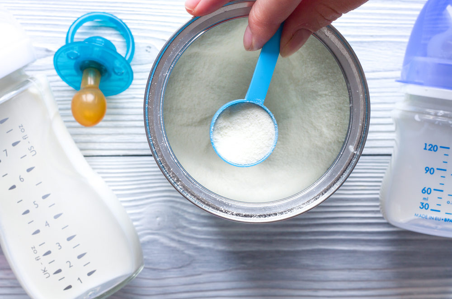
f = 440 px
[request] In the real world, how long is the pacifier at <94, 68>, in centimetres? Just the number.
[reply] 6.3
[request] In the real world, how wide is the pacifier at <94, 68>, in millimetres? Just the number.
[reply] 44
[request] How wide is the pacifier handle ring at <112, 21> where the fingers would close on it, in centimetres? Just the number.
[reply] 3.5
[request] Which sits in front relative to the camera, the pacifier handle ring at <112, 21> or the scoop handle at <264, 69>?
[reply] scoop handle
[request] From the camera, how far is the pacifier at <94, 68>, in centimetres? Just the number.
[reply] 24.5
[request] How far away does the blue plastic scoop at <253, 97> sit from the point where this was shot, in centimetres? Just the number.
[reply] 21.3
